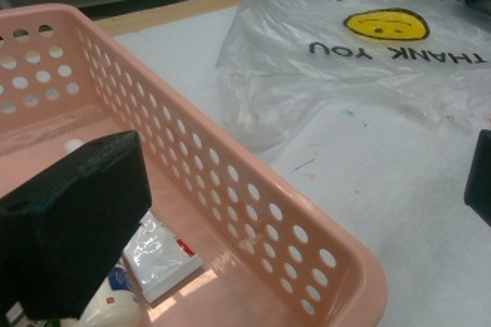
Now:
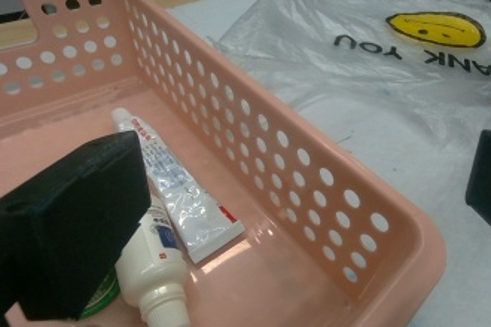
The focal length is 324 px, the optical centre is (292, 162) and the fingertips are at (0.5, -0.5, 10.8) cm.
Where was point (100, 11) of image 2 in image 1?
[52, 40]
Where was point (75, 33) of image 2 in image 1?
[25, 63]
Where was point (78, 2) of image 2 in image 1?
[27, 32]
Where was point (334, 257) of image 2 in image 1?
[291, 290]
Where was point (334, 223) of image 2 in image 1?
[287, 257]
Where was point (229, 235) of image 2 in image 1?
[187, 270]
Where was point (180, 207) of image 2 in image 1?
[135, 243]
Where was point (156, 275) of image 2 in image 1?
[103, 322]
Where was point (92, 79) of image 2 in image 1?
[47, 109]
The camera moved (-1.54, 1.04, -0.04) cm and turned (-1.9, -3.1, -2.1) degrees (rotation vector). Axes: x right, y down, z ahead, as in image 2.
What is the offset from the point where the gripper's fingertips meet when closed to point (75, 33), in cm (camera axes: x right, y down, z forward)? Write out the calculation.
In image 1: (25, 63)
Lens distortion: small
With the camera's turn undone = (25, 63) rotated by (1.9, 3.1, 2.1) degrees = (54, 46)
Shift in x = 54 - 75 = -21 px
Pixels from centre = 54 - 292 = -238 px
Depth = (focal length · move right - pixels from centre · move ahead) / shift = (324 · (-1.54) - (-238) · (-0.04)) / (-21) = (-498.96 - 9.52) / (-21) = -508.48 / (-21) = 24.2 cm
Right of the camera ≈ -16.4 cm
Down from the camera ≈ -9.8 cm
Offset = (right, down, depth) - fingertips = (-16.4, -9.8, 24.2) - (0.5, -0.5, 10.8) = (-16.9, -9.3, 13.4) cm
Between the fingers? no
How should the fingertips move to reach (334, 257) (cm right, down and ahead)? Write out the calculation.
In image 1: (291, 290)
Lens distortion: small
With the camera's turn undone = (291, 290) rotated by (1.9, 3.1, 2.1) degrees = (304, 278)
Shift in x = 304 - 334 = -30 px
Pixels from centre = 304 - 292 = 12 px
Depth = (focal length · move right - pixels from centre · move ahead) / shift = (324 · (-1.54) - 12 · (-0.04)) / (-30) = (-498.96 - (-0.48)) / (-30) = -498.48 / (-30) = 16.6 cm
Right of the camera = (x - centre x) · depth / focal length = (334 - 292) · 16.6 / 324 = 2.2 cm
Down from the camera = (y - centre y) · depth / focal length = (257 - 162) · 16.6 / 324 = 4.9 cm
Offset = (right, down, depth) - fingertips = (2.2, 4.9, 16.6) - (0.5, -0.5, 10.8) = (1.7, 5.4, 5.8) cm
Between the fingers? no
